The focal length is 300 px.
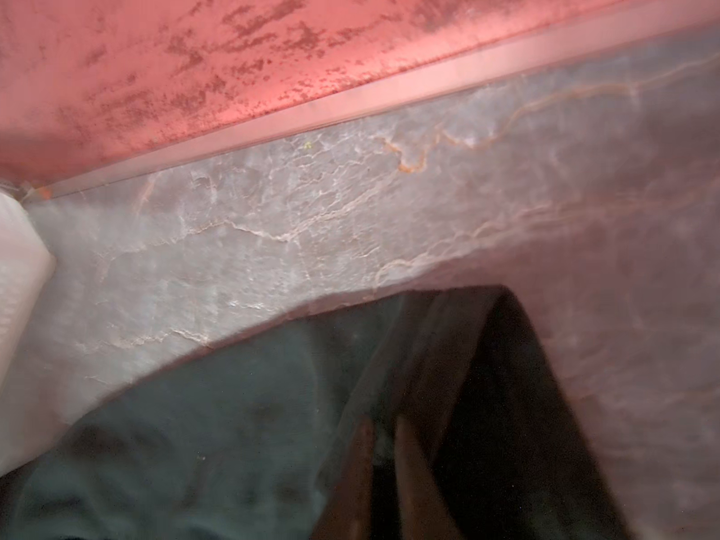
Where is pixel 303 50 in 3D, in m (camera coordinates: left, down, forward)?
(0.032, -0.117, 0.173)

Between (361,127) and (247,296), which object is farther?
(247,296)

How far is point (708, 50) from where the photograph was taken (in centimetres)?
9.3

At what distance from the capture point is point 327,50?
0.170 m

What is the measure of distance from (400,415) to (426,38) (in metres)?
0.165

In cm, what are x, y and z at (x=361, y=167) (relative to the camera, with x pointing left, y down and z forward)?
(-0.1, -5.1, 16.0)

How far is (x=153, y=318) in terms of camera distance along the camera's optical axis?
0.234 meters

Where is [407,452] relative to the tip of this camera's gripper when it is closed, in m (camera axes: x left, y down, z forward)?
(-0.007, -0.005, -0.019)

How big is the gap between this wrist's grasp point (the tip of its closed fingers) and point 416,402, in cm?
1.7

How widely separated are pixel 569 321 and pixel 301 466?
0.126 meters

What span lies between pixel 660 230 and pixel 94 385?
366 millimetres

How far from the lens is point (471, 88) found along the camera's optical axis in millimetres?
135

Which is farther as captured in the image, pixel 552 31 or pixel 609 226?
pixel 552 31

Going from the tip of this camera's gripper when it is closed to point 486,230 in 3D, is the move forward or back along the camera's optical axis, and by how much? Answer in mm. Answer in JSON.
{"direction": "forward", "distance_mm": 26}

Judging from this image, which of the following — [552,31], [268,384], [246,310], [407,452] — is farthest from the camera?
[246,310]

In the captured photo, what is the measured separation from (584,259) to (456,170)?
0.198ft

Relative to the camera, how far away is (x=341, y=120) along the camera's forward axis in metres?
0.174

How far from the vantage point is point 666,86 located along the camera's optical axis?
3.83 inches

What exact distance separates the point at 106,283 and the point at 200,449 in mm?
191

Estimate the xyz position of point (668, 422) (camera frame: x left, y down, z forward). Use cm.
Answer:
(-9.1, 4.2, 8.5)

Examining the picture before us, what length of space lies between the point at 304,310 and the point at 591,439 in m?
0.128

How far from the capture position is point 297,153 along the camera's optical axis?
18.6 centimetres

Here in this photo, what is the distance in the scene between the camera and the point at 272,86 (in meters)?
0.205

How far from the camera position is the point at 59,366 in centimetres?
29.9

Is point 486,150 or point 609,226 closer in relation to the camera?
point 609,226

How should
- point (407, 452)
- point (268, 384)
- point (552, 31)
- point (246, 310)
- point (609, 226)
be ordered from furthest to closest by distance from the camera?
1. point (246, 310)
2. point (268, 384)
3. point (552, 31)
4. point (609, 226)
5. point (407, 452)

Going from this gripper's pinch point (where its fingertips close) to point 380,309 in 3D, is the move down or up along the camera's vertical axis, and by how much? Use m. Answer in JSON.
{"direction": "up", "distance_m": 0.032}
